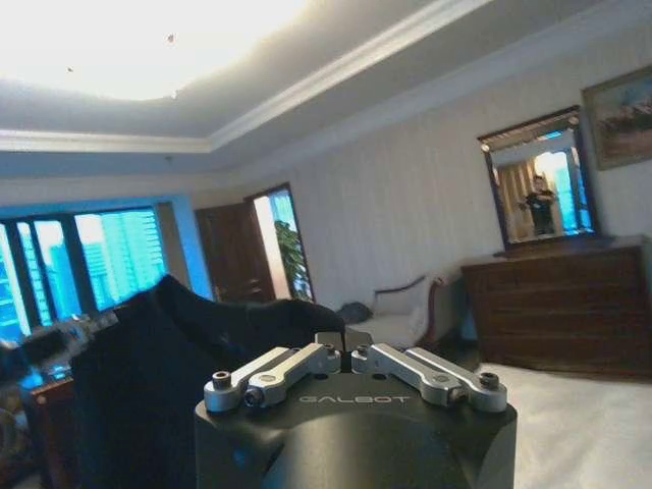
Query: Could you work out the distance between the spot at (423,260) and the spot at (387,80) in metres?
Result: approx. 1.67 meters
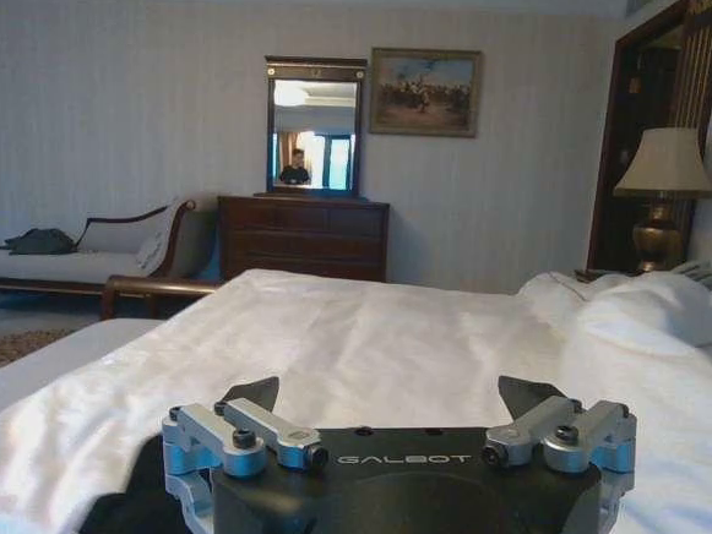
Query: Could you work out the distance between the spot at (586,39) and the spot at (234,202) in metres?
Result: approx. 2.70 meters
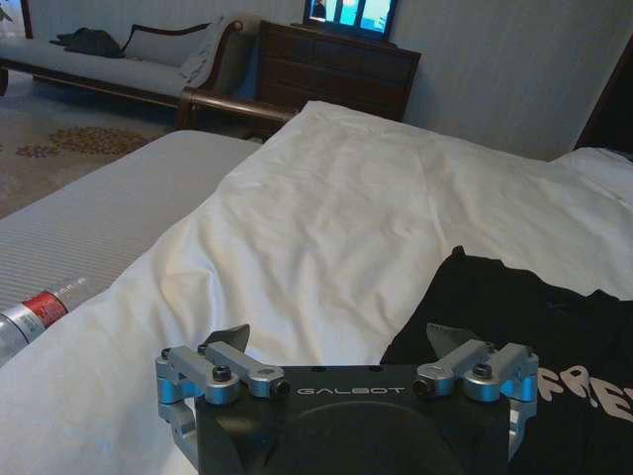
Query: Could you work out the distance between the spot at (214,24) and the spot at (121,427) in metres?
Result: approx. 3.04 meters
